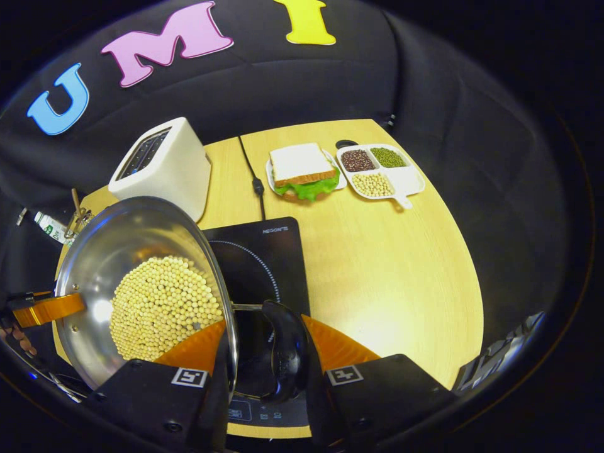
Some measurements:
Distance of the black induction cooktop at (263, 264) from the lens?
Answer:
9.8 inches
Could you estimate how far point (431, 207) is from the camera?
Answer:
13.5 inches
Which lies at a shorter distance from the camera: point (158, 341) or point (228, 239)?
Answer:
point (158, 341)
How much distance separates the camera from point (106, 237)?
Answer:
6.1 inches
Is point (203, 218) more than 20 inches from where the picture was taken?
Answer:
no
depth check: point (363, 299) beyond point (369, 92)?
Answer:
no
